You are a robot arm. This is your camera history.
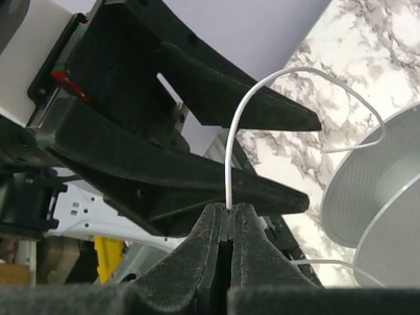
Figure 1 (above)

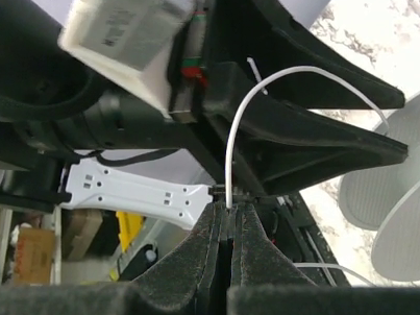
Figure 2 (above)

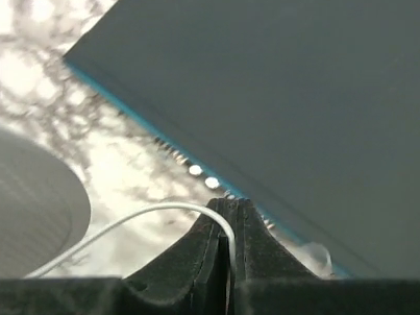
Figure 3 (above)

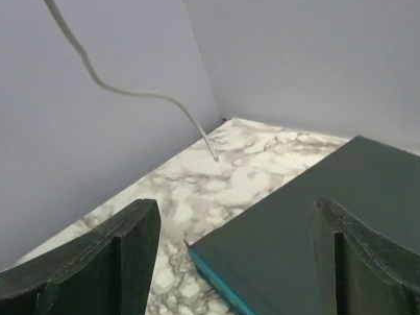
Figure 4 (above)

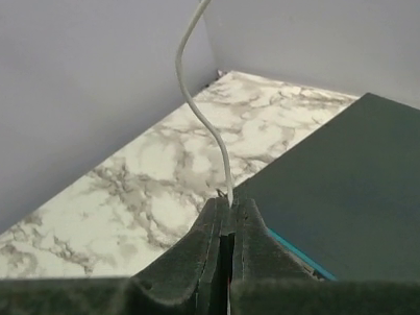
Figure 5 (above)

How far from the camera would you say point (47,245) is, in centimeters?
58.2cm
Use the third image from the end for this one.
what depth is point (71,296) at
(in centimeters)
3.4cm
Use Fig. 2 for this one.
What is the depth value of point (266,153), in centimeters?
21.1cm
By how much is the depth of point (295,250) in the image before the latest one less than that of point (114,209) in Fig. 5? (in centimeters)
18.8cm
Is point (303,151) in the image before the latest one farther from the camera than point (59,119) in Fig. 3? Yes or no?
Yes
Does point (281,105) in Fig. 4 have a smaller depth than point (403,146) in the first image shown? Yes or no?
No
